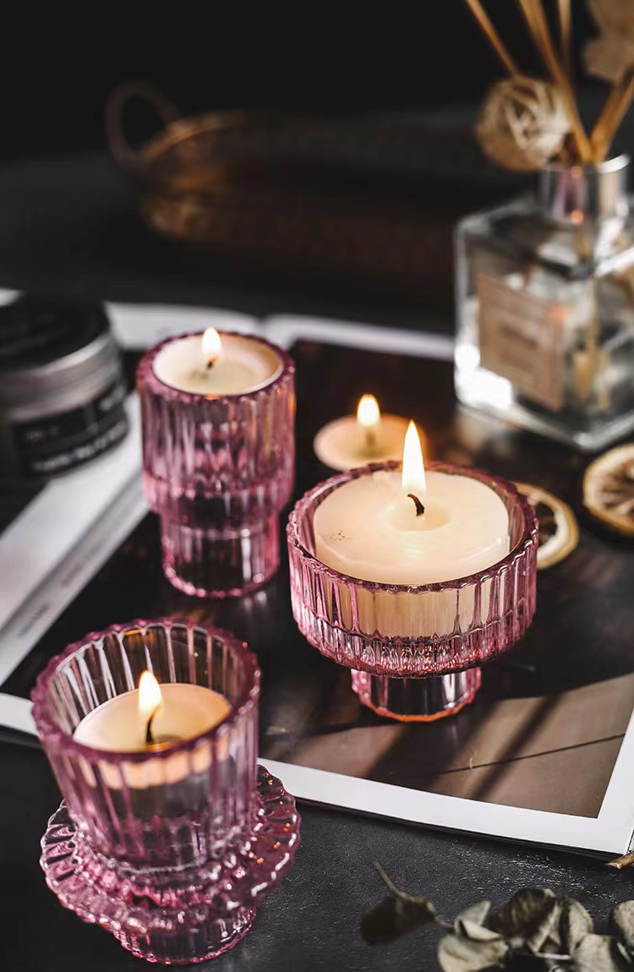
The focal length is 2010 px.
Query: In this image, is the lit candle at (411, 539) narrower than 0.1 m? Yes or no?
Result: Yes
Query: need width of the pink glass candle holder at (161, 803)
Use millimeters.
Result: 60 mm
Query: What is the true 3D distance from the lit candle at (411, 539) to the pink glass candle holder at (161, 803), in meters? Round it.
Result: 0.11 m
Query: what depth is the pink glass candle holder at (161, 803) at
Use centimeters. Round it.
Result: 50 cm
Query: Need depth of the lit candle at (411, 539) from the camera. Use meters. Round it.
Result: 0.57 m
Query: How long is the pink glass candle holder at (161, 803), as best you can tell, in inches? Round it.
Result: 3 in
